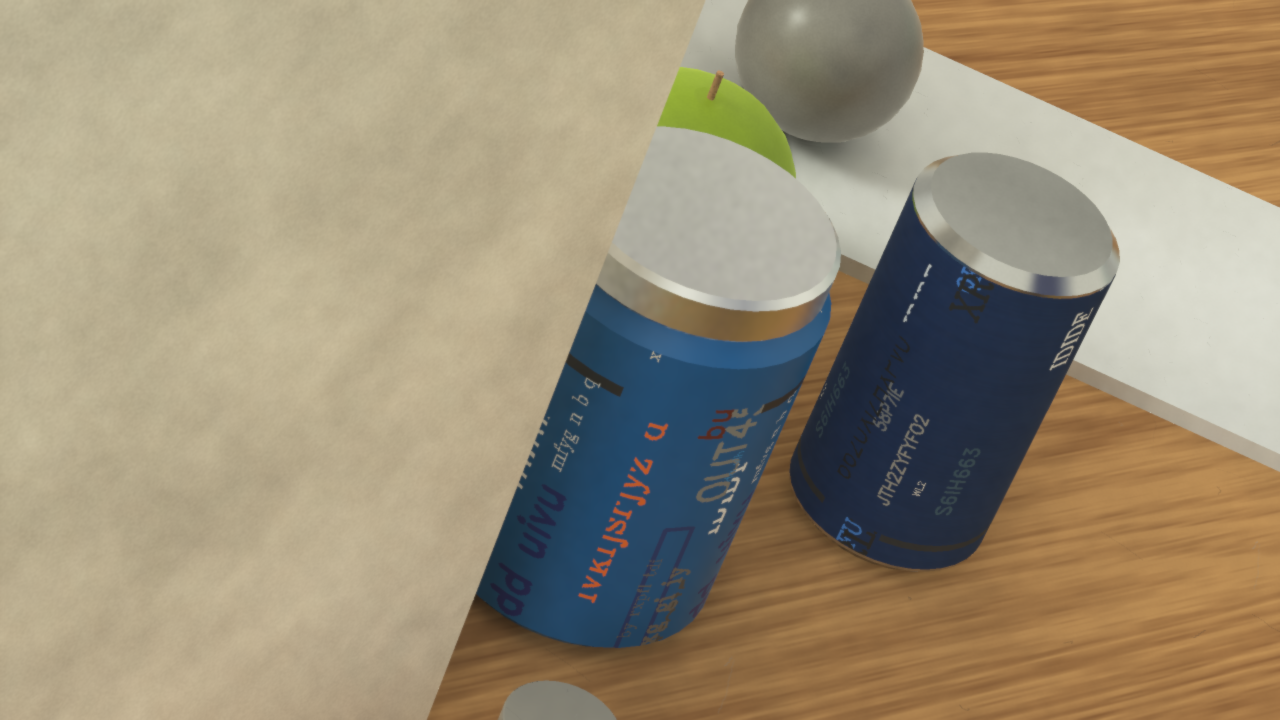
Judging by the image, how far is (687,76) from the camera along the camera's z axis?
3.799 feet

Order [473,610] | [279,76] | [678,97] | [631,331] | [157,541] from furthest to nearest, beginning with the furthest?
[678,97] → [473,610] → [631,331] → [157,541] → [279,76]

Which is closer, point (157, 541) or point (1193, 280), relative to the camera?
point (157, 541)

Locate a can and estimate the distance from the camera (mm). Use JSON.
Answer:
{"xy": [952, 360], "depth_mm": 1058}

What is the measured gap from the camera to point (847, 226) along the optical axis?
123.8 centimetres

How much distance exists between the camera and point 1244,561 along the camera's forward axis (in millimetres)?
1172

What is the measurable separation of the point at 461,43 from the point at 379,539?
0.562ft

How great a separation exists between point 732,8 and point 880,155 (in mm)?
90

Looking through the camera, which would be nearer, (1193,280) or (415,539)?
(415,539)

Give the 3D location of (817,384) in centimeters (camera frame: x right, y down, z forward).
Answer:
(5.9, 0.8, 117.4)

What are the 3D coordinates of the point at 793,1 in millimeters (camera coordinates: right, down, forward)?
(53, -124, 1231)

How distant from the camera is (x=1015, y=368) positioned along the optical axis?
1.058 metres

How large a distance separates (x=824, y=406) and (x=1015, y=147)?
0.241m

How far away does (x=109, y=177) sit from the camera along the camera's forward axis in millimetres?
715

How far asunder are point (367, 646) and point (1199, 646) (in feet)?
1.038

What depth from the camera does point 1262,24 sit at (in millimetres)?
1453

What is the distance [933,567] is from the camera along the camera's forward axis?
3.644 feet

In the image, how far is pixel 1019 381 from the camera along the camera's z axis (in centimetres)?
106.3
